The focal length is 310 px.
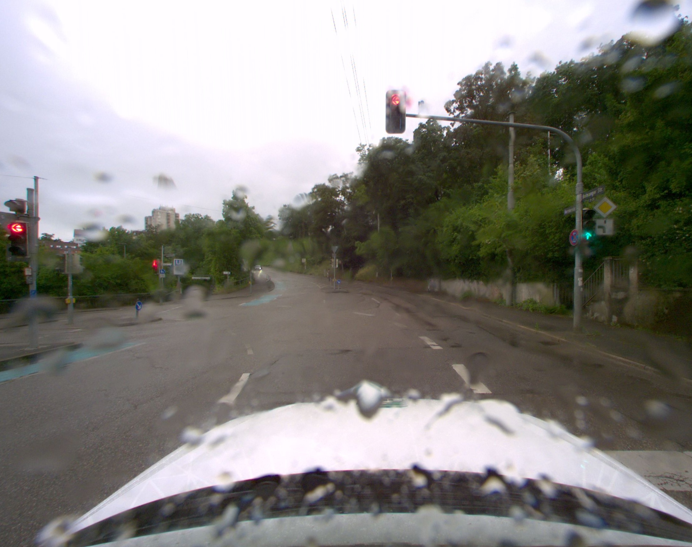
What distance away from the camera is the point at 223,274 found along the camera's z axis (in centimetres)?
3380

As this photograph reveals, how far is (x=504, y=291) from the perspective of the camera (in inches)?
614

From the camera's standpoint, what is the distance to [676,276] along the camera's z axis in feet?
21.5

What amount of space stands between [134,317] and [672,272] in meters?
20.3

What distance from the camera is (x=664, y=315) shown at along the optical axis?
6847 millimetres

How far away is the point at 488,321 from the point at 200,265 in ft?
230

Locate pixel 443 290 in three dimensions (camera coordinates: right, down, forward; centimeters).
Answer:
(830, 141, 2522)

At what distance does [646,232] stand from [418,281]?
24585mm

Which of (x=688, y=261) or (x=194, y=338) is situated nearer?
(x=688, y=261)

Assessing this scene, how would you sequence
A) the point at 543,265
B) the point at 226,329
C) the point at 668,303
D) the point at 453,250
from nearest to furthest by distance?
the point at 668,303, the point at 226,329, the point at 543,265, the point at 453,250

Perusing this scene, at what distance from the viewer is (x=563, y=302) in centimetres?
1132

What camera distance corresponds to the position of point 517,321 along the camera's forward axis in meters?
9.69

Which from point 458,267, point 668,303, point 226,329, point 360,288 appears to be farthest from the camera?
point 360,288

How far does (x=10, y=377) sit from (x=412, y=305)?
549 inches

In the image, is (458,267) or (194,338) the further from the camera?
(458,267)

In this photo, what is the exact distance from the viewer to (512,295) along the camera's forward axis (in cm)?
1434

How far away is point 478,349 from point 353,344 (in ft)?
9.62

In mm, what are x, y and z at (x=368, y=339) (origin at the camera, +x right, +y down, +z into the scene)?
(604, 1659, 7797)

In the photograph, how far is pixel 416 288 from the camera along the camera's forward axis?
29.9m

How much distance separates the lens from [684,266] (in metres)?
6.40

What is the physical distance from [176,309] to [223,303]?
2.66m

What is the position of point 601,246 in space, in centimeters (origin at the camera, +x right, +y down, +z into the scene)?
(939, -96, 1043)
